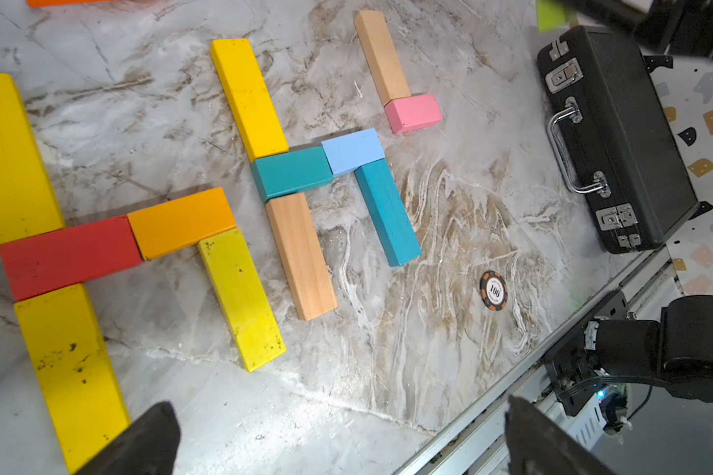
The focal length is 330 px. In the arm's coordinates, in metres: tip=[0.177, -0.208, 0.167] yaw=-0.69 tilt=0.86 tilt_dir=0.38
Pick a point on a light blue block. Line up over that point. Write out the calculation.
Light blue block: pixel (373, 175)
Spot straight below the gripper: (231, 363)
Gap right in the image ≈ 0.109 m
Gap up in the image ≈ 0.143 m
Image right, in the arm's axes = (cos(yaw), sin(yaw)) = (cos(-0.69), sin(-0.69)) = (0.771, -0.637)
Image up, in the arm's axes = (-sin(yaw), cos(yaw)) = (0.637, 0.771)
Move = gap right * image right + gap up * image up = 0.109 * (0.771, -0.637) + 0.143 * (0.637, 0.771) = (0.175, 0.041) m
Target = tip + move = (0.177, -0.208) + (0.175, 0.041) = (0.352, -0.167) m
Length of the move = sqrt(0.175^2 + 0.041^2) = 0.180 m
Already lined up (within 0.02 m)? 0.180 >= 0.02, so no
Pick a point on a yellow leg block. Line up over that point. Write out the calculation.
Yellow leg block: pixel (62, 335)
Spot straight below the gripper: (231, 363)
Gap right in the image ≈ -0.093 m
Gap up in the image ≈ 0.020 m
Image right, in the arm's axes = (cos(yaw), sin(yaw)) = (cos(-0.69), sin(-0.69)) = (0.771, -0.637)
Image up, in the arm's axes = (-sin(yaw), cos(yaw)) = (0.637, 0.771)
Move = gap right * image right + gap up * image up = -0.093 * (0.771, -0.637) + 0.020 * (0.637, 0.771) = (-0.059, 0.075) m
Target = tip + move = (0.177, -0.208) + (-0.059, 0.075) = (0.118, -0.133) m
Length of the move = sqrt((-0.059)^2 + 0.075^2) = 0.095 m
Already lined up (within 0.02 m)? 0.095 >= 0.02, so no
